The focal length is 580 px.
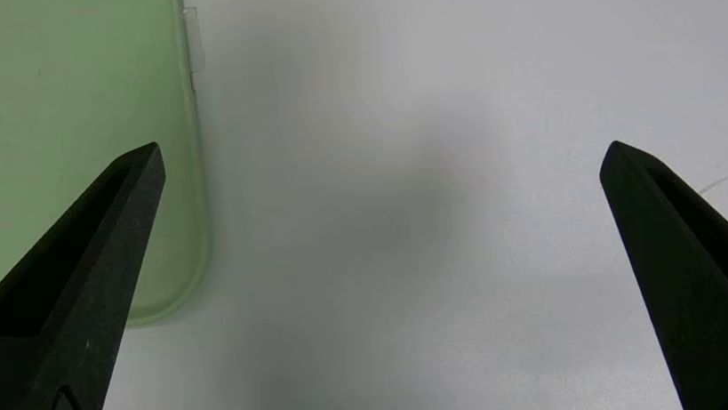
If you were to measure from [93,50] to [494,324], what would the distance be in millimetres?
220

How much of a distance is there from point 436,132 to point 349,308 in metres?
0.083

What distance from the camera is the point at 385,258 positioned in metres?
0.244

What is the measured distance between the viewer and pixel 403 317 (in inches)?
9.53

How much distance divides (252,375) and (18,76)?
0.184 m

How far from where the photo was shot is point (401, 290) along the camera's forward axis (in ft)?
0.796

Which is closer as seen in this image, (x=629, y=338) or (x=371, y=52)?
(x=629, y=338)

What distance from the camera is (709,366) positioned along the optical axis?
80mm

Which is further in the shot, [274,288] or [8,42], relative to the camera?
[8,42]

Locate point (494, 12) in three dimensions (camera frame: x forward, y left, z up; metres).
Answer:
(0.244, -0.055, 0.082)

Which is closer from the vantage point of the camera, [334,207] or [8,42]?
[334,207]

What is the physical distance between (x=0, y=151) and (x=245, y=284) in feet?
0.460

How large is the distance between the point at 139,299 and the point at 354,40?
15.1cm

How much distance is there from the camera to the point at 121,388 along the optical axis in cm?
25.7

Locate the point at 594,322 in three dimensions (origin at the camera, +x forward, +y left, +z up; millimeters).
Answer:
(232, -90, -46)

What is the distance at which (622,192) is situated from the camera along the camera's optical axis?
106 mm

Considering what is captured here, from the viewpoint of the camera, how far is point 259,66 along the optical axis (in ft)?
0.843

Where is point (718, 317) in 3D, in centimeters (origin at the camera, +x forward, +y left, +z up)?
(7.8, -4.6, -1.5)

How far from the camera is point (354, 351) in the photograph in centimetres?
24.4

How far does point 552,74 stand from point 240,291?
161 mm

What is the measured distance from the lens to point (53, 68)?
0.879 ft
